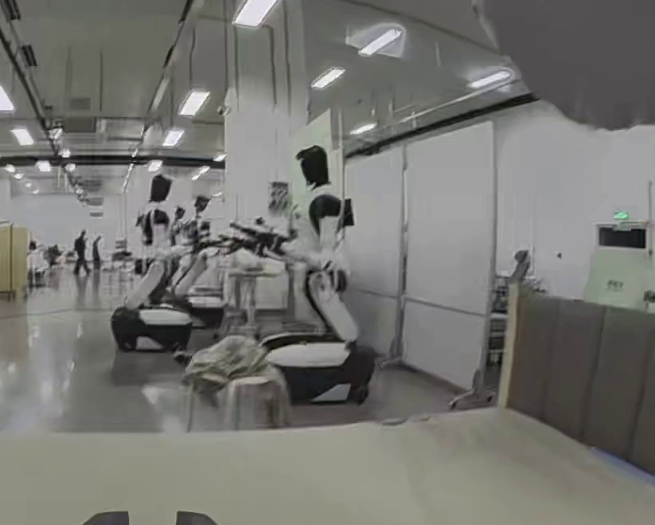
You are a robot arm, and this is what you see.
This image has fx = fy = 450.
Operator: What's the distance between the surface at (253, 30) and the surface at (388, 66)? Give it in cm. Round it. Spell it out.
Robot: Three hundred fifty-three centimetres.
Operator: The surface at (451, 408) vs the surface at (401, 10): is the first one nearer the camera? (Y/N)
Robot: Y.
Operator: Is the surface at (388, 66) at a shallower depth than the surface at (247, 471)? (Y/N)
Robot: N.
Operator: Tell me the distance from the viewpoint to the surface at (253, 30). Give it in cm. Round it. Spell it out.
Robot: Six hundred twenty-nine centimetres.
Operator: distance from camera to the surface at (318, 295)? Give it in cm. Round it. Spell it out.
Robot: Two hundred eighty-five centimetres.
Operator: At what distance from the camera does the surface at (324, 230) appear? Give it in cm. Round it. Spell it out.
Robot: Two hundred sixty-nine centimetres.
